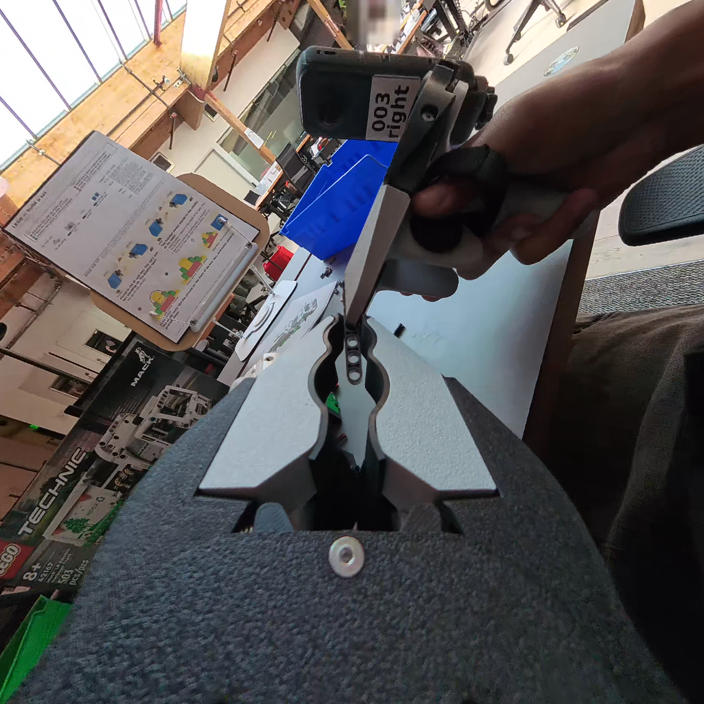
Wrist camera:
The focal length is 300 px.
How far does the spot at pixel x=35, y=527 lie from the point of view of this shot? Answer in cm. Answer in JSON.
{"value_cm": 40.9}

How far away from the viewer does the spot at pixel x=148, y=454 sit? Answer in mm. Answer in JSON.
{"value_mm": 494}

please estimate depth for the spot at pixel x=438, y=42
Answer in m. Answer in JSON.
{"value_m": 3.719}

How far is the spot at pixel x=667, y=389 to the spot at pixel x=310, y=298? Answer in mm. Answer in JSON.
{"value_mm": 477}

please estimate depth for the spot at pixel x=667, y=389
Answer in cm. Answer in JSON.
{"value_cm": 21.3}

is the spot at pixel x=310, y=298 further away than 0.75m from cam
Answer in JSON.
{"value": false}

